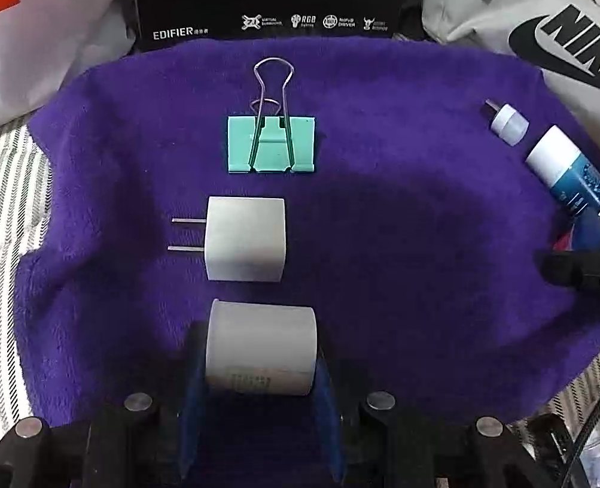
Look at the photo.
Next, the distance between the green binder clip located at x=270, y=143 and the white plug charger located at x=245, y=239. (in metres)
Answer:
I get 0.061m.
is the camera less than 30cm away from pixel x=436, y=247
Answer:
Yes.
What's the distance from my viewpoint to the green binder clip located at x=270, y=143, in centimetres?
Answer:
About 16.5cm from the camera.
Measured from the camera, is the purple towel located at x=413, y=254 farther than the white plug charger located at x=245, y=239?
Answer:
Yes.
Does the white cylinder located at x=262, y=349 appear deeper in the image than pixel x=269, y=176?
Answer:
No.
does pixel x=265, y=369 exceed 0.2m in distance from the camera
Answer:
No.
